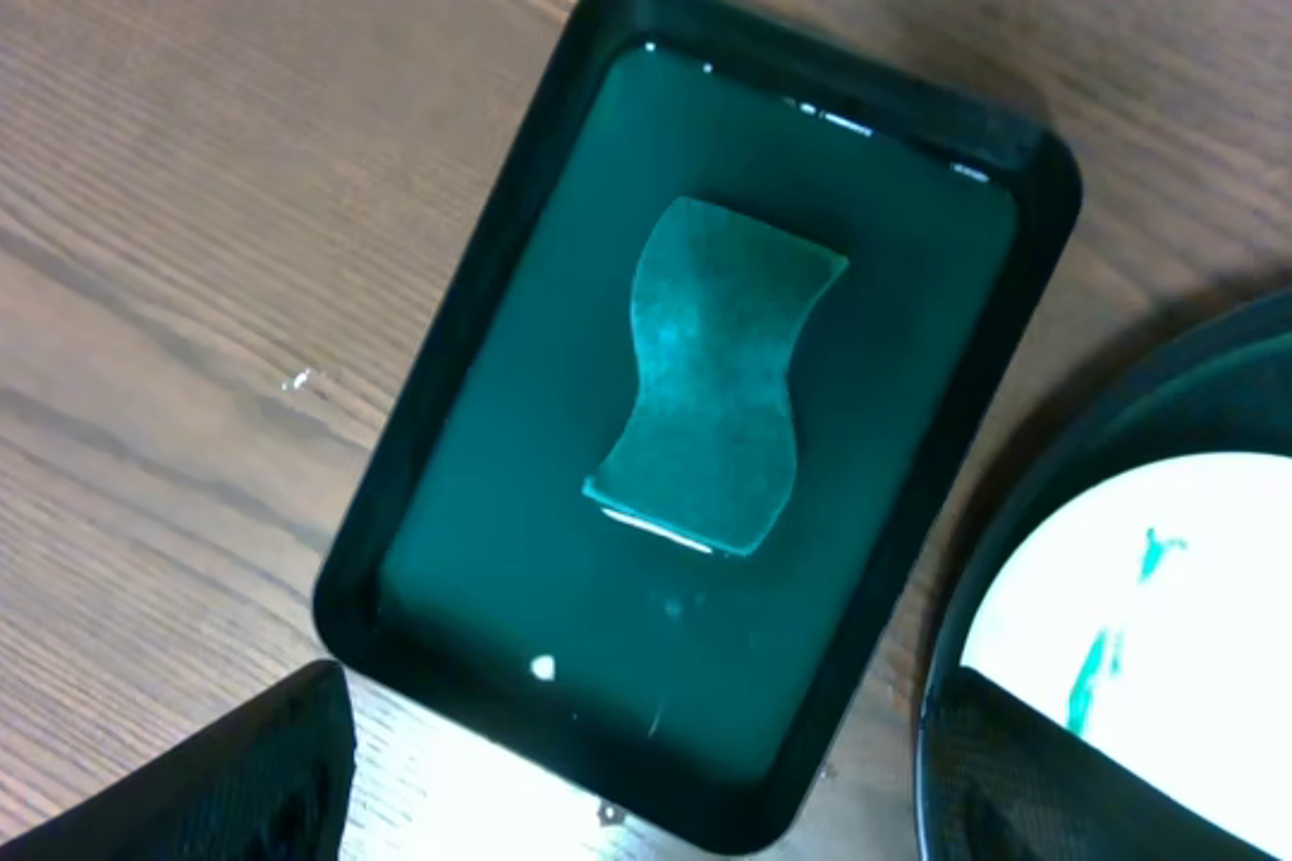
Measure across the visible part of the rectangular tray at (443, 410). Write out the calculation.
Actual size ~ 27.2 cm
Edge pixels: (526, 756), (852, 56)
Size in the image = sqrt((852 - 526)**2 + (756 - 56)**2) = 772 px
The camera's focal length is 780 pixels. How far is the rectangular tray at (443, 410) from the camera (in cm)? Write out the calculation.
Distance = focal length * actual size / size in the image = 780 * 27.2 / 772 = 27.5 cm
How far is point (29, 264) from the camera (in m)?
0.335
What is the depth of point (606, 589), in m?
0.304
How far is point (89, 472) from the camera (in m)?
0.329
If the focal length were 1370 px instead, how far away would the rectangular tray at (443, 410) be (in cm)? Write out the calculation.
Distance = focal length * actual size / size in the image = 1370 * 27.2 / 772 = 48.3 cm
